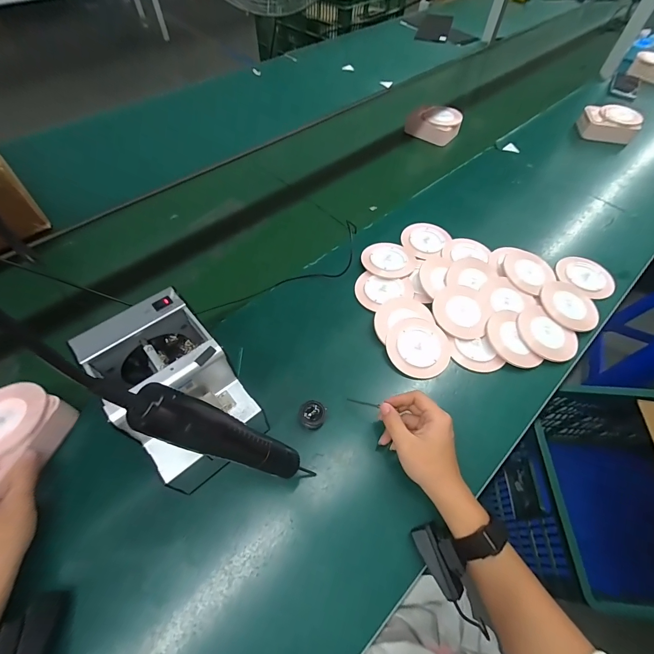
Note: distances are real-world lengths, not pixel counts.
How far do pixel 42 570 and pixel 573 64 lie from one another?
1906 millimetres

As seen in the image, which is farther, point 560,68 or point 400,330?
point 560,68

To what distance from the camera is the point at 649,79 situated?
41.30 inches

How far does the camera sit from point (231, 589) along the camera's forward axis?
77.1 cm

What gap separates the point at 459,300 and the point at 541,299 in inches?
5.61

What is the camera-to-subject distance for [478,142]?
1079 millimetres

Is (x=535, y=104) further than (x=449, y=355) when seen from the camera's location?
Yes

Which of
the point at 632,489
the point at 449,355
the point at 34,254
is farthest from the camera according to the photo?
the point at 632,489

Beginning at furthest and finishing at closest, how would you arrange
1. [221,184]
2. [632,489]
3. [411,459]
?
[632,489]
[221,184]
[411,459]

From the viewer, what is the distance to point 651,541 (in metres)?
0.929

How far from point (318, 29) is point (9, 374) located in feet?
5.319

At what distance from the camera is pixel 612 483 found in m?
1.000

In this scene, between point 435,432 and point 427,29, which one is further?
point 427,29

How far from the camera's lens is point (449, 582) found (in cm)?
35.6

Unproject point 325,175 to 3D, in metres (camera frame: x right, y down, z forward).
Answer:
(-0.003, -0.348, 0.770)

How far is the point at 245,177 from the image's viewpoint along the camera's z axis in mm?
763

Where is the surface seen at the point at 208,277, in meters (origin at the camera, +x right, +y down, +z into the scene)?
(-0.215, -0.090, 0.608)

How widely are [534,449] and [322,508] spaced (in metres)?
0.531

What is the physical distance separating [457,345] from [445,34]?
1370mm

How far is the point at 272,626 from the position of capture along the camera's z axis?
0.726 metres

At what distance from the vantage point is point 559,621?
0.313m

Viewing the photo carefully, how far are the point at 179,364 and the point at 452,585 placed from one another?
0.372 m

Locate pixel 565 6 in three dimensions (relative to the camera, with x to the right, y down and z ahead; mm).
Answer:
(1039, -1394, 1455)
